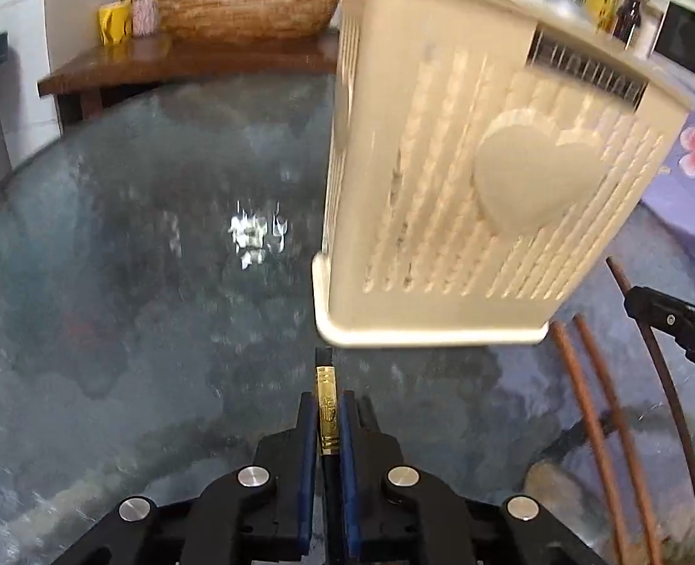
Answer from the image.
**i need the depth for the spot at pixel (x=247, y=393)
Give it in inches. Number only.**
6.2

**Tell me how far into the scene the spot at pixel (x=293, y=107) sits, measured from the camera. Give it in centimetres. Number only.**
40.0

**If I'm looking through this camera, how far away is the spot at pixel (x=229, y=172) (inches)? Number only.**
11.1

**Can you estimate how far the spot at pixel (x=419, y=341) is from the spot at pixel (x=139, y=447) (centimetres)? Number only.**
13.6

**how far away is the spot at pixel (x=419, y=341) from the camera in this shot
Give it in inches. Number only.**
7.3

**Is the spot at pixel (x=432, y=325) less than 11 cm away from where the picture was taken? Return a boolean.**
false

